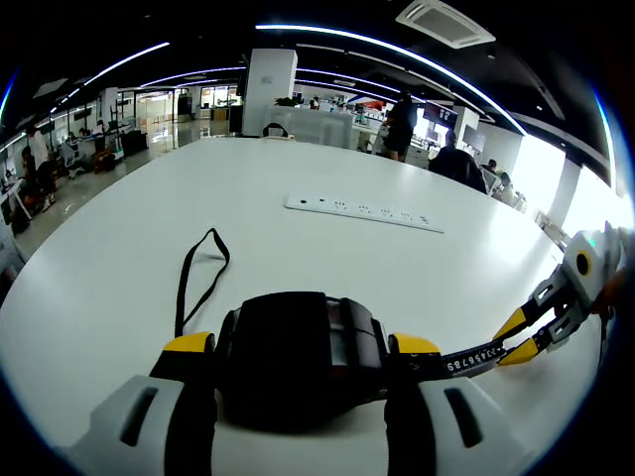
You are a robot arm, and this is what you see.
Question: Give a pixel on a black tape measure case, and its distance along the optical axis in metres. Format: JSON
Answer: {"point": [299, 353], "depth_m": 0.06}

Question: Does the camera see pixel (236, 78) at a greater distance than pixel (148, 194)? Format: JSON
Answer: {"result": true}

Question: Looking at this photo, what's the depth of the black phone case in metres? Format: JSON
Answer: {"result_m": null}

